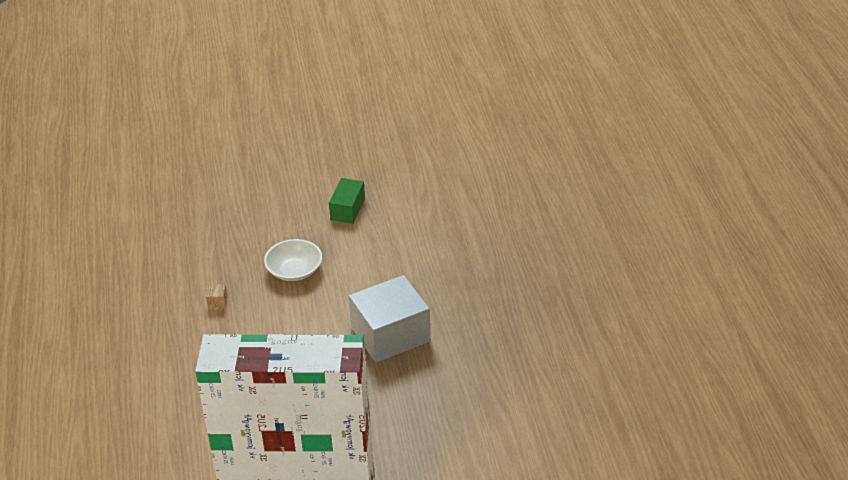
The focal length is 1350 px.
The block seen at <347, 200> is how far from the camera? Roughly is fine.

7 ft

From where this photo was taken, how far away is the bowl seen at <293, 259>? Roughly is fine.

7 ft

Does the spot at pixel <802, 76> appear closer to the camera than the box seen at <390, 318> in this picture?

nope

What depth would a depth sensor at the camera report for the spot at pixel <330, 206>? Roughly is fine.

7 ft

Looking at this photo, what's the depth of the cube seen at <216, 296>? Roughly is fine.

6 ft

which one closer to camera, the spot at pixel <194, 431> or the spot at pixel <651, 34>?

the spot at pixel <194, 431>

In this picture, how far from the camera is the spot at pixel <369, 339>? Roughly is fine.

6 ft

